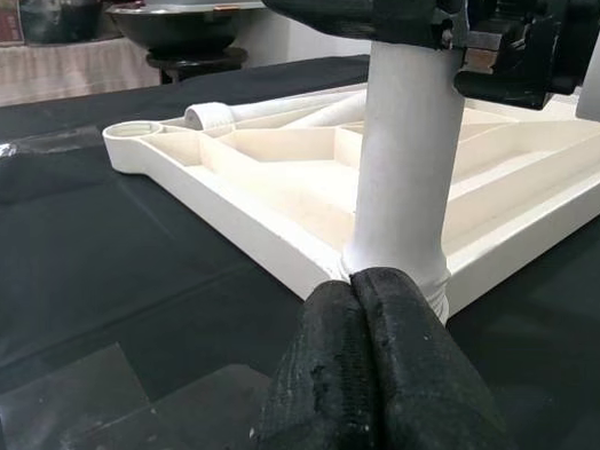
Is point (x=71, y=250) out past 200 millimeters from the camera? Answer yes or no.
Yes.
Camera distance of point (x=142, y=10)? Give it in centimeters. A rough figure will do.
95 centimeters.
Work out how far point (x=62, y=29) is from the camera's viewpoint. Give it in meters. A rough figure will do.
1.06 meters.
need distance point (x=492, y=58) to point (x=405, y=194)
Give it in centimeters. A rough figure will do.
6 centimeters.
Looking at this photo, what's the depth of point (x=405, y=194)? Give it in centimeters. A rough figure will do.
17 centimeters.
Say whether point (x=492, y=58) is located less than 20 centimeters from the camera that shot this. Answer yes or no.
Yes.
